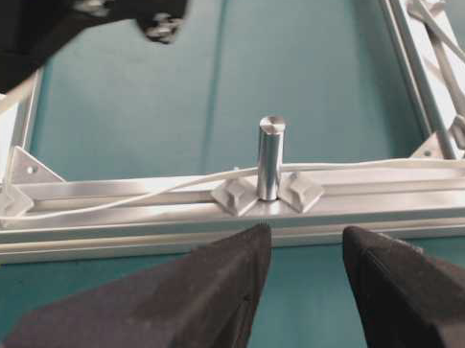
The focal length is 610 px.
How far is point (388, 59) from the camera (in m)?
0.44
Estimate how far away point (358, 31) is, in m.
0.45
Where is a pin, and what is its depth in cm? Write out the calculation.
Location: (269, 158)
Opposite edges: (258, 157), (282, 159)
Apparent size = sqrt((282 - 258)^2 + (159 - 157)^2) = 24 px
Actual size: about 1.2 cm
Distance from the camera = focal length * actual size / apparent size = 610 * 1.2 / 24 = 30.5 cm
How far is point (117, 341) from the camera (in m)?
0.07
